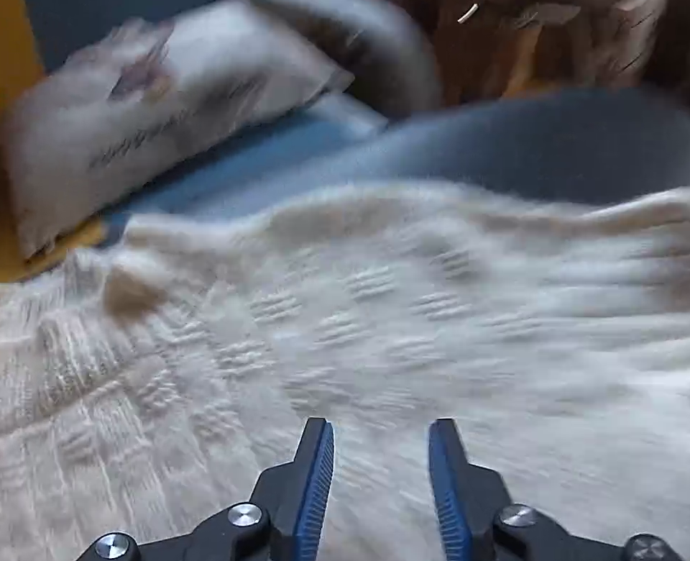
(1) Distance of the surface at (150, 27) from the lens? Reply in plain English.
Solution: Measured from the camera, the surface at (150, 27) is 662 mm away.
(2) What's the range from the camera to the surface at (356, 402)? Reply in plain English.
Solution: The distance between the lens and the surface at (356, 402) is 159 mm.
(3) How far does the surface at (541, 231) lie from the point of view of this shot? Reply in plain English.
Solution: The surface at (541, 231) sits 212 mm from the camera.
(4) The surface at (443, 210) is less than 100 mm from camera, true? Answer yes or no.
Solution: No
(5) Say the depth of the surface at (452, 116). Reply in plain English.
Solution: The distance between the lens and the surface at (452, 116) is 322 mm.
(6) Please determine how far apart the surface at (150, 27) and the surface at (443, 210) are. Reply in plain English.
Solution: Measured point to point, the surface at (150, 27) and the surface at (443, 210) are 744 mm apart.
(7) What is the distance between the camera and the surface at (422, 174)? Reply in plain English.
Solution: Relative to the camera, the surface at (422, 174) sits at a depth of 269 mm.
